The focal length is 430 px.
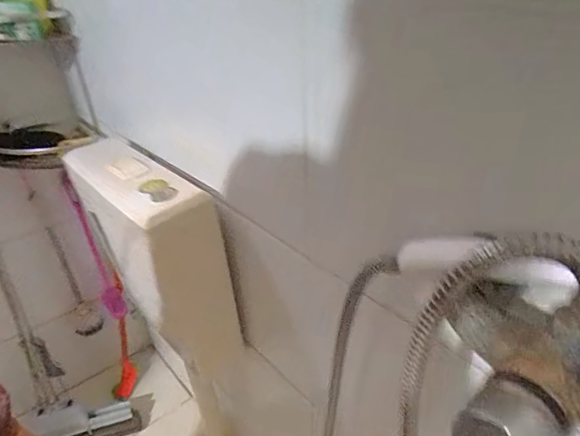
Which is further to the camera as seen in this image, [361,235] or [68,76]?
[68,76]

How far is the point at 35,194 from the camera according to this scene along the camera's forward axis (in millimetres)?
1062

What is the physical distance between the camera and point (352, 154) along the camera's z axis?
406 mm

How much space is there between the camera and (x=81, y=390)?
1.208 meters

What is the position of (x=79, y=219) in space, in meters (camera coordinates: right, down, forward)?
(-0.547, 0.004, 1.107)

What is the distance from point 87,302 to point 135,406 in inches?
13.48

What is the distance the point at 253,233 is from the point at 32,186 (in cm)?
73.9

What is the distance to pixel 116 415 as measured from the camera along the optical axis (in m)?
1.203

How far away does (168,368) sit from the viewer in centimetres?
138.4

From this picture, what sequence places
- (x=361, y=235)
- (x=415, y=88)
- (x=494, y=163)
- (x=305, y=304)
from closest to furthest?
(x=415, y=88) < (x=494, y=163) < (x=361, y=235) < (x=305, y=304)

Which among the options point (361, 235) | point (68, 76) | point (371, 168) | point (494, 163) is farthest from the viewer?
point (68, 76)

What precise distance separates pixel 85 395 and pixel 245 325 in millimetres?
770

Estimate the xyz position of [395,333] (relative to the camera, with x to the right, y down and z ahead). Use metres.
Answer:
(0.153, 0.169, 0.622)

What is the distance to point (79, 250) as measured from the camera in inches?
45.15

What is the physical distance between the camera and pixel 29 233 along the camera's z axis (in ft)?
3.646

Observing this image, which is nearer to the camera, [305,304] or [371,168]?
[371,168]

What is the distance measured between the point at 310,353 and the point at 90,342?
2.683 feet

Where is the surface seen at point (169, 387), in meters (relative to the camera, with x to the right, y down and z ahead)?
(-0.387, 0.544, 1.366)

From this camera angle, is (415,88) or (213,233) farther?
(213,233)

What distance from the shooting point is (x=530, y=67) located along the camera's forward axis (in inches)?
8.71

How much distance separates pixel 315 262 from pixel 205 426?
0.862 metres

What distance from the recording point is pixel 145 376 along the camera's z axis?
138.2 centimetres

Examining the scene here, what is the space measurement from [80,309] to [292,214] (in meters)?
0.924
